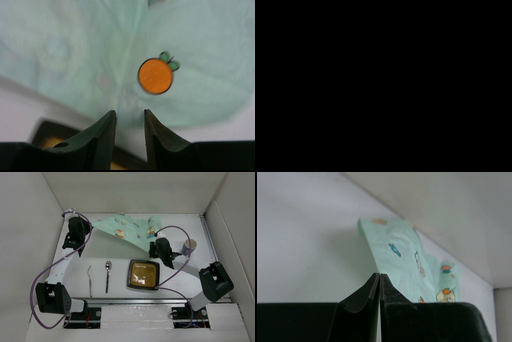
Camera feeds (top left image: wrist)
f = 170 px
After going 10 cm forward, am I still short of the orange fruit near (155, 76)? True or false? false
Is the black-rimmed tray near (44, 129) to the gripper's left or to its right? Left.
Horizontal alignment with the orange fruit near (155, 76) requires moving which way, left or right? Right, judging by the image.
